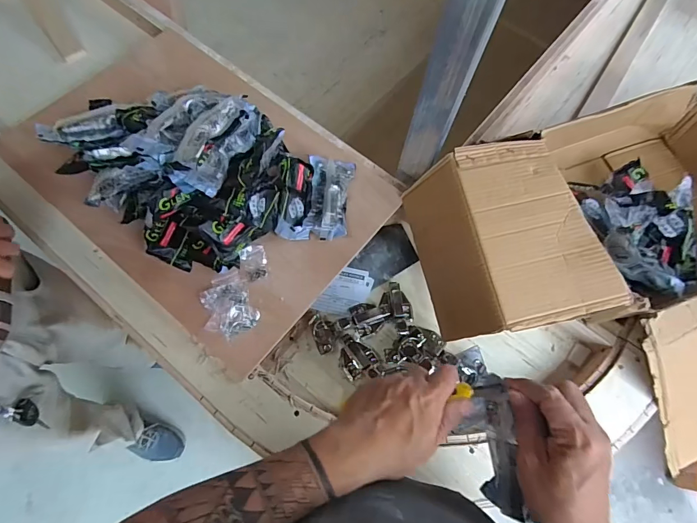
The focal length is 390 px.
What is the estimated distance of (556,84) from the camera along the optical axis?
0.845 metres

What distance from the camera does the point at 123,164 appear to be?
53.7 centimetres

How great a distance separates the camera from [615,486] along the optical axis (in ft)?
4.230

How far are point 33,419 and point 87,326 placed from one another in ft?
0.586

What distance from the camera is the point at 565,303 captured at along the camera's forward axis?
0.504 m

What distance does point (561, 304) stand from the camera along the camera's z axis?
0.504 m

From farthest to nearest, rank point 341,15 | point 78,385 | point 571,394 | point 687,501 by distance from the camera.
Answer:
1. point 341,15
2. point 687,501
3. point 78,385
4. point 571,394

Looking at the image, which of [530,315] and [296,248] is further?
[296,248]

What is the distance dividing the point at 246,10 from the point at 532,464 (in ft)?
5.856

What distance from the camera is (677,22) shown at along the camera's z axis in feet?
3.068

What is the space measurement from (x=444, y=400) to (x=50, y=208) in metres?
0.637

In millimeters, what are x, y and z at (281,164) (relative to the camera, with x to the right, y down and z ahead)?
(-103, -149, 607)

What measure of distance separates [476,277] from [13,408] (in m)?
0.702

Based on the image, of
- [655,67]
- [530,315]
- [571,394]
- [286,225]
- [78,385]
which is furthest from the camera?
[78,385]

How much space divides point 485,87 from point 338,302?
187.4 cm

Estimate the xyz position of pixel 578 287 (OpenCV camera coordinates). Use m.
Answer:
(0.294, 0.033, 0.510)

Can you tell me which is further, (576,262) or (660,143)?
(660,143)

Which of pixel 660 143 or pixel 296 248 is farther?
pixel 660 143

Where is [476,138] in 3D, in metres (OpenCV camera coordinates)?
(0.232, -0.224, 0.719)

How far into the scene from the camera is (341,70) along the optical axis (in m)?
1.825

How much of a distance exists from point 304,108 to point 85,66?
98.1cm

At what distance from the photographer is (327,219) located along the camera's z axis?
58.5 cm

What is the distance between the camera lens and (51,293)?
64.2cm
